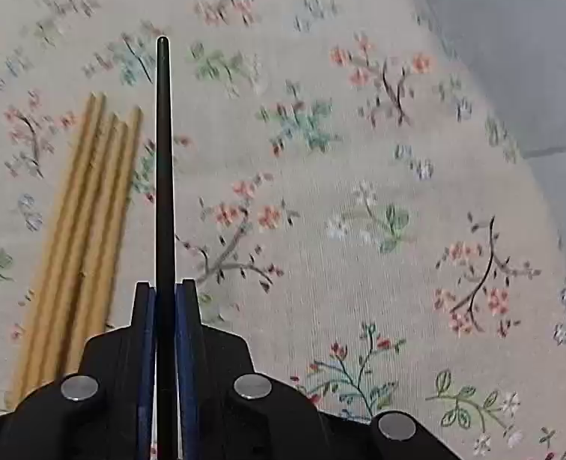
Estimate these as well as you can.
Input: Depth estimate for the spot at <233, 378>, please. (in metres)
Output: Approximately 0.087m.
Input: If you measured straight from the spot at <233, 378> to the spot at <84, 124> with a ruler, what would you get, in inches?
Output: Somewhere around 7.9in.
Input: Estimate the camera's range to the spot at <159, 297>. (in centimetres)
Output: Maybe 11.6cm.
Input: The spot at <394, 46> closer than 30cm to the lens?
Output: Yes.
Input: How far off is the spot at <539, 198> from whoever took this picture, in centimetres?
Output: I'd estimate 20.9cm.
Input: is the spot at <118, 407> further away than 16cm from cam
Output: No.
